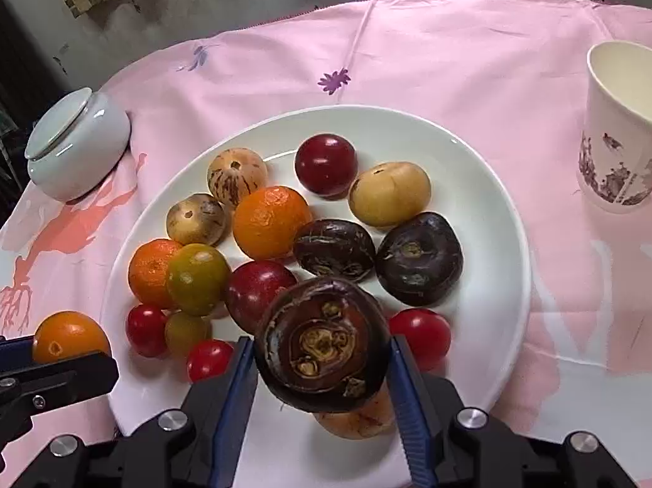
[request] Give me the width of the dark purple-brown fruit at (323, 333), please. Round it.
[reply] Approximately 4cm.
